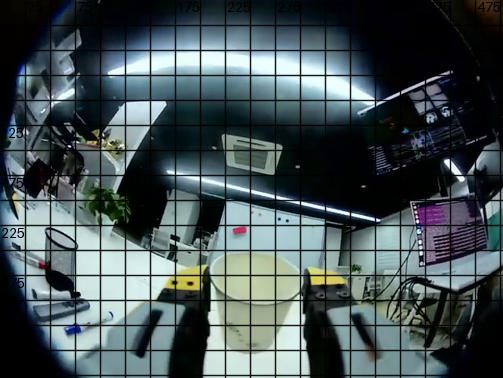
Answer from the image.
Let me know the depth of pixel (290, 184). ~3.6 m
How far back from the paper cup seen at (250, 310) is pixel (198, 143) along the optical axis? ~2.8 m
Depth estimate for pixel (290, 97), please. ~1.8 m
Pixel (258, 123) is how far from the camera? ~2.3 m
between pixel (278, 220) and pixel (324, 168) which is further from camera pixel (324, 168)
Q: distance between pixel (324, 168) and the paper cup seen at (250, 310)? ~3.0 m
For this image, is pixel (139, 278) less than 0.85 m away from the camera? yes
